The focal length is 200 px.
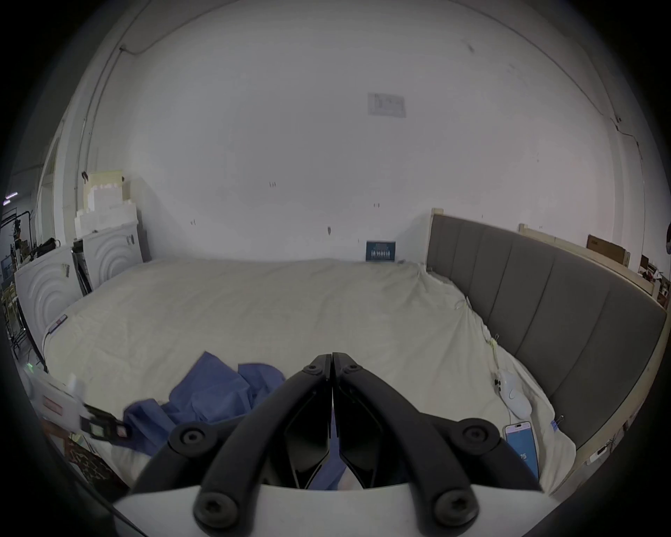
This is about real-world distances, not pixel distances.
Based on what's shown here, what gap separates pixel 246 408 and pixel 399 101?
4.895 feet

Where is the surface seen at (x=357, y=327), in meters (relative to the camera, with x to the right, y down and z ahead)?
(0.061, 0.164, 0.544)

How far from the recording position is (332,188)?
1.073m

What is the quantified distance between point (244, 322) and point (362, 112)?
3.960 ft

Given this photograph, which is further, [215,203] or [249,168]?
[215,203]

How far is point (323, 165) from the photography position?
1031 millimetres

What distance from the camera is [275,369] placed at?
0.385 m

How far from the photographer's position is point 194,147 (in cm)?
97.6

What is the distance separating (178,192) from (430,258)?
174.4 centimetres

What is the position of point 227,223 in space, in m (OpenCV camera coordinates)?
(-0.707, -0.297, 1.153)

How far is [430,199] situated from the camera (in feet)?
3.481

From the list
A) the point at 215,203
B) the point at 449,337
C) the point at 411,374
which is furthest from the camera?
the point at 215,203

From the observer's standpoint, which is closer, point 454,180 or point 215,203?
point 454,180

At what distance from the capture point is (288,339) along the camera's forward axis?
0.491 meters

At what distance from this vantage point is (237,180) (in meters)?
1.064

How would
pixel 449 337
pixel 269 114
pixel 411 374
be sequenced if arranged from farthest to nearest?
pixel 269 114 → pixel 449 337 → pixel 411 374

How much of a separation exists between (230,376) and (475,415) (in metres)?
0.511

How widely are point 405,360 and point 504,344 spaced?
30.4 cm

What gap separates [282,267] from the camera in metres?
1.034

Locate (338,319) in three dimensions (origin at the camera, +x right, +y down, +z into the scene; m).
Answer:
(0.007, 0.151, 0.579)

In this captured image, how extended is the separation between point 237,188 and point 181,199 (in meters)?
0.506

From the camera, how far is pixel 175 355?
0.377 metres

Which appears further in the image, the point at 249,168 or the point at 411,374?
the point at 249,168
